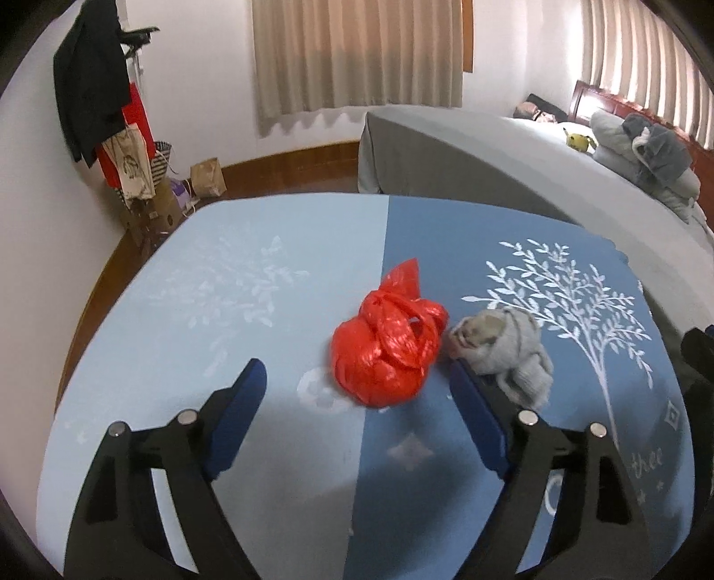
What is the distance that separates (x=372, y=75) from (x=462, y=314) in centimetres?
198.5

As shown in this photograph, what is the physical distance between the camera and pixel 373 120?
4.149 ft

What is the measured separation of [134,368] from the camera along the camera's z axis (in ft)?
0.511

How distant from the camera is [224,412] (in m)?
0.074

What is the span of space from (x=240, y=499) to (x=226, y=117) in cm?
200.5

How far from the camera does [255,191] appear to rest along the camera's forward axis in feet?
5.689

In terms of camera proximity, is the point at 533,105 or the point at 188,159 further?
the point at 533,105

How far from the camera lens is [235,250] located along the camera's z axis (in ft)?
0.835

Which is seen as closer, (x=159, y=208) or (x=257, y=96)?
(x=159, y=208)

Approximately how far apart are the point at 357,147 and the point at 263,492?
6.946 feet

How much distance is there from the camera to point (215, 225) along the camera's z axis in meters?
0.294

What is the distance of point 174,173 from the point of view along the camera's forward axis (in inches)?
58.89

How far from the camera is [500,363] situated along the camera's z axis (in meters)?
0.126

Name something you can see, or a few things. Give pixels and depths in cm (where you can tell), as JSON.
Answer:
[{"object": "blue tablecloth", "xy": [178, 312], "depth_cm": 19.7}, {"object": "coat stand", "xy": [89, 89]}, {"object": "knotted red plastic bag", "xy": [385, 352], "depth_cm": 12.7}, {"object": "balled-up grey cloth", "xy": [506, 352], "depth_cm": 12.4}]

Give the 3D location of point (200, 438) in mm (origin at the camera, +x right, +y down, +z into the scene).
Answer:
(-47, 43, 63)

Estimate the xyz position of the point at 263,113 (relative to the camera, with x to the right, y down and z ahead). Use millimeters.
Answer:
(-624, -1175, 1434)

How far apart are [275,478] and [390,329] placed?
100mm

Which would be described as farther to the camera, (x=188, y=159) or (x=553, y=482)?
(x=188, y=159)
